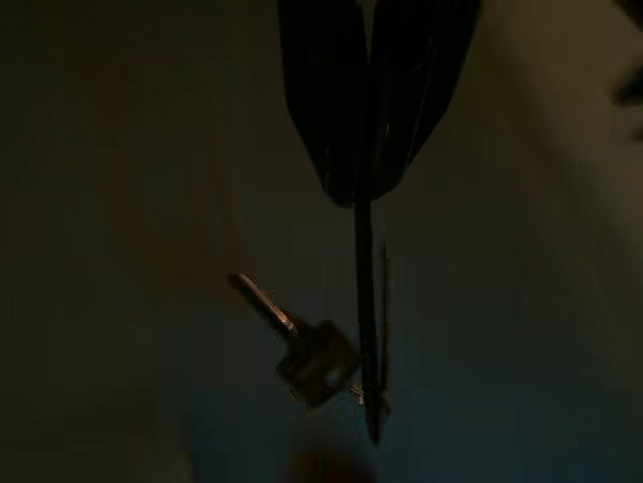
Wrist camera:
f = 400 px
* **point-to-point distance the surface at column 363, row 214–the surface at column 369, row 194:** 0.6 inches
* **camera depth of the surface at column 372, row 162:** 3.2 inches
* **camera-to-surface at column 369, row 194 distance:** 3.6 inches
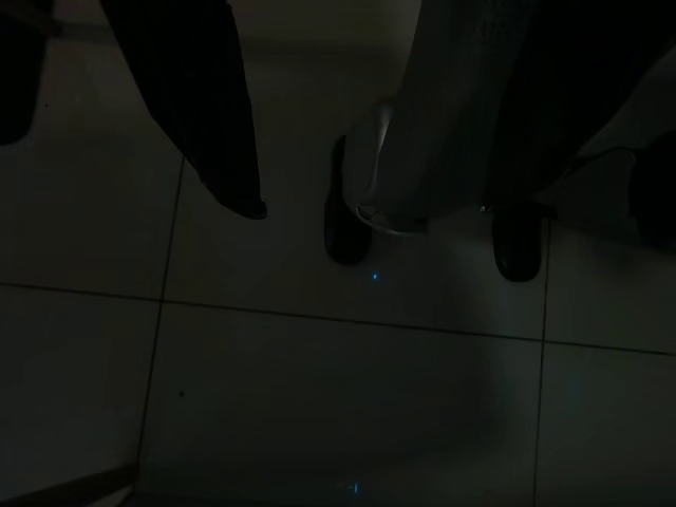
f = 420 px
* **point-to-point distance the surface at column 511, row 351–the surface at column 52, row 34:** 33.7 inches
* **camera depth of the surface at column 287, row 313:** 24.3 inches
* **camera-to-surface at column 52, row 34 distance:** 24.9 inches
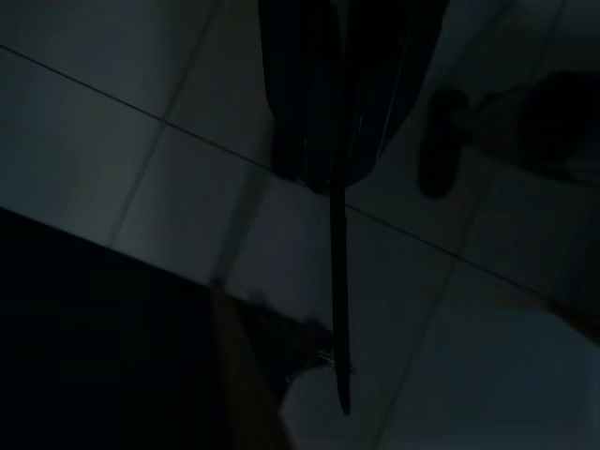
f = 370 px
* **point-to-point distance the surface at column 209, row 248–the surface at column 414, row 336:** 16.8 inches
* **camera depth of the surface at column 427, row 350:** 28.6 inches
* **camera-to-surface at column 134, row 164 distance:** 25.2 inches
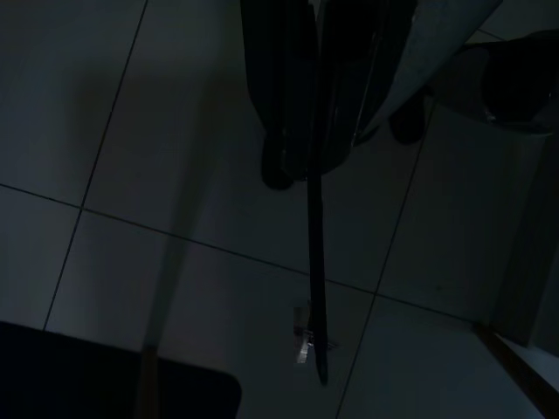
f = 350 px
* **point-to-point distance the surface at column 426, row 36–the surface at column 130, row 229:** 27.2 inches
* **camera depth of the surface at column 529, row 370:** 22.8 inches
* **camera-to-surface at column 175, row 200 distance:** 27.2 inches
